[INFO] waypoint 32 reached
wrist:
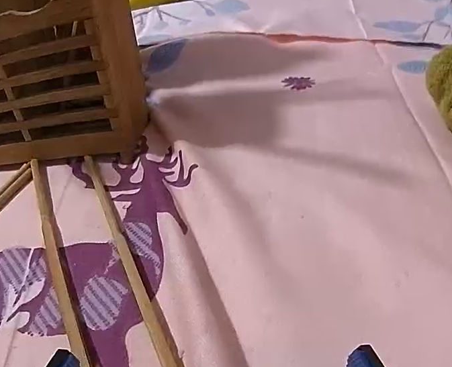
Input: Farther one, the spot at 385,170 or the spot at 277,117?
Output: The spot at 277,117
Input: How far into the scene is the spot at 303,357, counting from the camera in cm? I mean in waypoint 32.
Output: 14.8cm
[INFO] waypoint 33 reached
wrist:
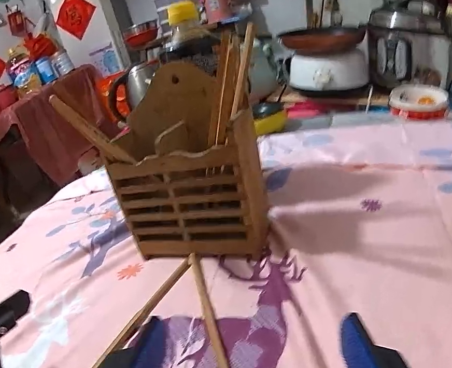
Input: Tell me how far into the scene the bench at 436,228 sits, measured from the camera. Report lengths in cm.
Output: 26.6cm
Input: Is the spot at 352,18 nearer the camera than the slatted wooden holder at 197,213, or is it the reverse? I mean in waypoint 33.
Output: The slatted wooden holder at 197,213
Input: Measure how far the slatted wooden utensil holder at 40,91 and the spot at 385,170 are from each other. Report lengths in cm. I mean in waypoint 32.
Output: 21.9cm
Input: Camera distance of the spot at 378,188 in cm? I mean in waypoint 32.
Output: 21.7cm
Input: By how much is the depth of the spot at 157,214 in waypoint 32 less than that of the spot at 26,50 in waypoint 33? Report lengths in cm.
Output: 211.6cm
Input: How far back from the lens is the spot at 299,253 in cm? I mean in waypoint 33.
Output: 28.7cm
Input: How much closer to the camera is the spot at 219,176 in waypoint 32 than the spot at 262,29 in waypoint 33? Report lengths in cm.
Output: 198.5cm
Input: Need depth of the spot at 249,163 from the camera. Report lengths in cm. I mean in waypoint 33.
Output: 28.9cm
